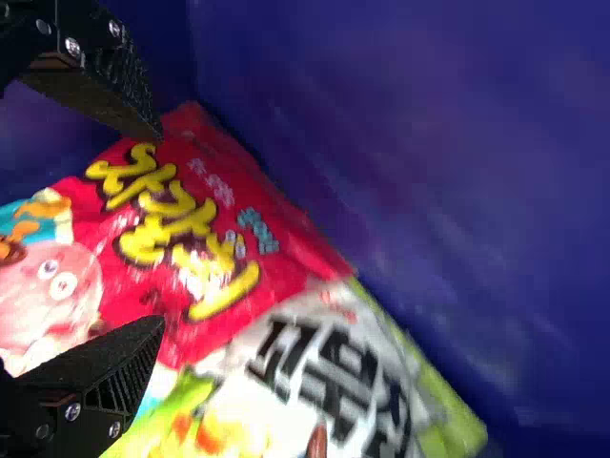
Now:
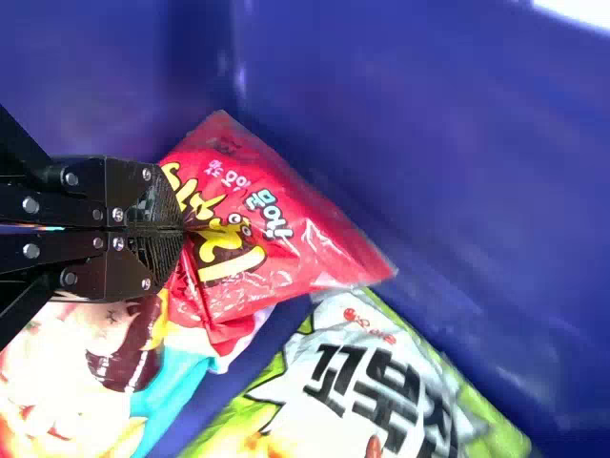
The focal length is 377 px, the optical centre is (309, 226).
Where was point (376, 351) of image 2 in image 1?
[332, 328]
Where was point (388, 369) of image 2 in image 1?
[344, 349]
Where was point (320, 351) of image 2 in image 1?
[269, 324]
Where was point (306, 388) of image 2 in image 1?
[249, 366]
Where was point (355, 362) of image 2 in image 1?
[306, 339]
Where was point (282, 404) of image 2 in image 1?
[221, 381]
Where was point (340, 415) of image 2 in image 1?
[285, 399]
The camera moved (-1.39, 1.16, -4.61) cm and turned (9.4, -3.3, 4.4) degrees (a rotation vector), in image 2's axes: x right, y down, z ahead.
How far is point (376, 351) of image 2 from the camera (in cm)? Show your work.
Match in image 1: (332, 328)
Lens distortion: small
Corrected for the turn = (332, 328) rotated by (-9.4, 3.3, -4.4) degrees = (367, 396)
Parallax in y = 396 - 351 = 45 px
Pixels from centre = 396 - 226 = 170 px
Depth = (focal length * move down - pixels from centre * move ahead) / parallax = (377 * 1.16 - 170 * (-4.61)) / 45 = (437.32 - (-783.7)) / 45 = 1221.02 / 45 = 27.1 cm
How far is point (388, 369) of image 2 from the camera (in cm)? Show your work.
Match in image 1: (344, 349)
Lens distortion: small
Corrected for the turn = (344, 349) rotated by (-9.4, 3.3, -4.4) degrees = (382, 419)
Parallax in y = 419 - 369 = 50 px
Pixels from centre = 419 - 226 = 193 px
Depth = (focal length * move down - pixels from centre * move ahead) / parallax = (377 * 1.16 - 193 * (-4.61)) / 50 = (437.32 - (-889.73)) / 50 = 1327.05 / 50 = 26.5 cm
